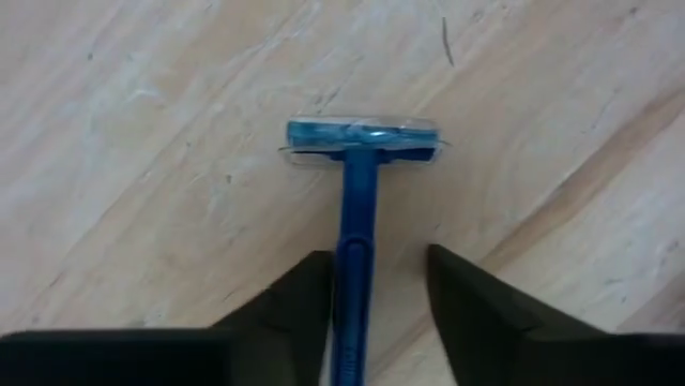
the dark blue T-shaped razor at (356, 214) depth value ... 8.9 centimetres
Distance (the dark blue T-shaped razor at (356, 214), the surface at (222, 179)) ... 4.3 centimetres
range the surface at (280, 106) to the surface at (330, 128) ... 1.9 centimetres
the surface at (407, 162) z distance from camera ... 9.7 centimetres
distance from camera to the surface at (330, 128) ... 9.0 centimetres
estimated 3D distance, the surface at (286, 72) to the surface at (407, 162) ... 4.3 centimetres
